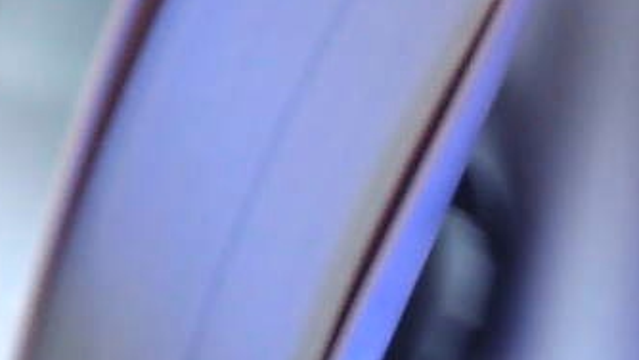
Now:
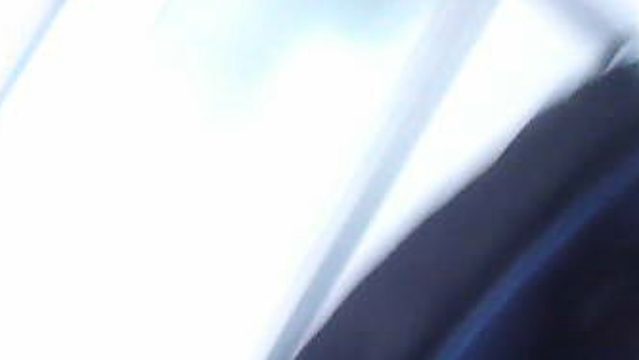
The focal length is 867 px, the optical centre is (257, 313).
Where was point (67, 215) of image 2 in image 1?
out of view
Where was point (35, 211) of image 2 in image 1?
out of view
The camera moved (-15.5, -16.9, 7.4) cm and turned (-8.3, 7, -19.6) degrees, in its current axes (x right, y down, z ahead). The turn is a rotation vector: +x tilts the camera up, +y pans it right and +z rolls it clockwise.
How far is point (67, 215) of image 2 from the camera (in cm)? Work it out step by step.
Same point in image 1: out of view, so can't triangulate
Depth by eye ≈ 60.7 cm
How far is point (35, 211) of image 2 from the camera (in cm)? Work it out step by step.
Same point in image 1: out of view, so can't triangulate
Depth by eye ≈ 59.9 cm
